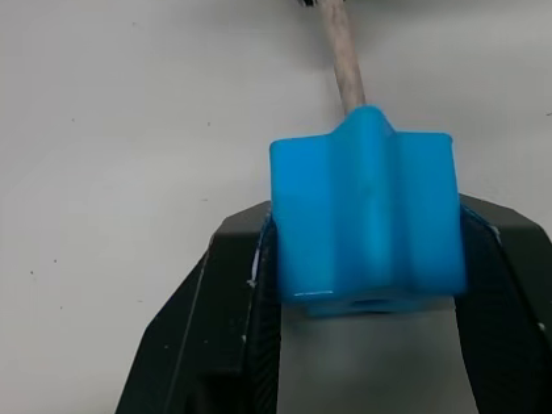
Guess how far point (287,279) is from the lens. [cm]
Around 8.1 cm
Tell me: point (447,163) or point (443,93), which is nearer the camera?
Point (447,163)
camera-to-point (260,109) minus camera-to-point (178,327)? [cm]
Around 4.8 cm
distance point (258,124) and point (176,313)
[cm]
Around 5.5 cm
Estimate how far from the lens point (176,313) is. [cm]
Around 6.7 cm
